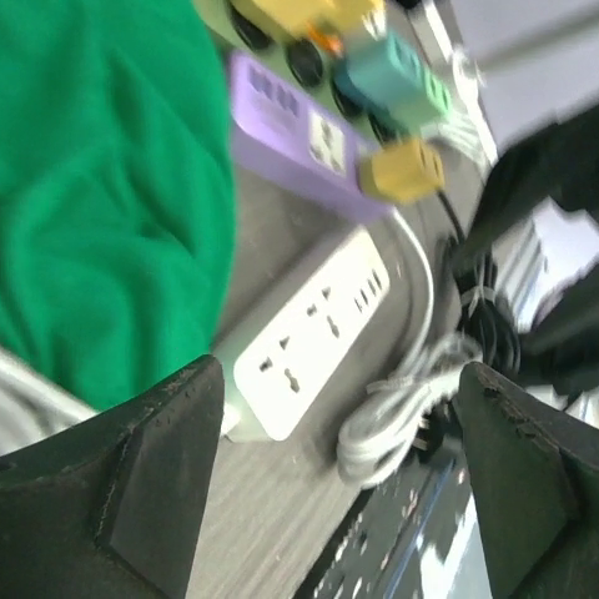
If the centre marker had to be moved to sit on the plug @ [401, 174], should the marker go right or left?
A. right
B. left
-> A.
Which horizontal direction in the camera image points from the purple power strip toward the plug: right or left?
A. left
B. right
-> B.
